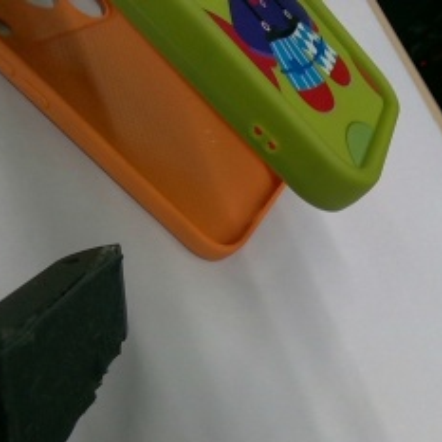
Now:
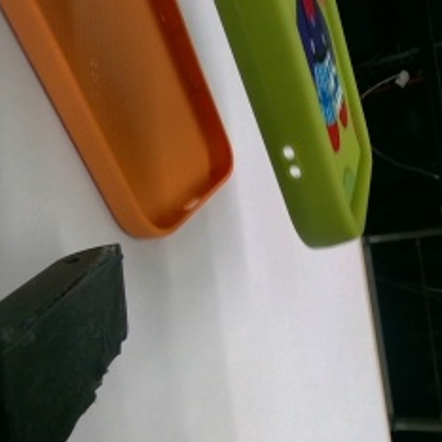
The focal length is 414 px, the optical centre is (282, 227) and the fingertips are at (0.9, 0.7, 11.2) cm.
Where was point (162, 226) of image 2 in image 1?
[231, 242]
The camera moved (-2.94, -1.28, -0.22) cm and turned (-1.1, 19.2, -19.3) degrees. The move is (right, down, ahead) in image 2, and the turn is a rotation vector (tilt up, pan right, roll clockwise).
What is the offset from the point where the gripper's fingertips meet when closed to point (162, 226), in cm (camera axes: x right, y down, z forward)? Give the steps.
In image 1: (231, 242)
Lens distortion: small
With the camera's turn undone = (231, 242) rotated by (1.1, -19.2, 19.3) degrees = (80, 191)
Shift in x = 80 - 162 = -82 px
Pixels from centre = 80 - 282 = -202 px
Depth = (focal length · move right - pixels from centre · move ahead) / shift = (414 · (-2.94) - (-202) · (-0.22)) / (-82) = (-1217.16 - 44.44) / (-82) = -1261.6 / (-82) = 15.4 cm
Right of the camera = (x - centre x) · depth / focal length = (162 - 282) · 15.4 / 414 = -4.5 cm
Down from the camera = (y - centre y) · depth / focal length = (226 - 227) · 15.4 / 414 = 0.0 cm
From the fingertips = (right, down, depth) - fingertips = (-4.5, 0.0, 15.4) - (0.9, 0.7, 11.2) = (-5.4, -0.7, 4.2) cm
Is that point where the fingertips would close? no
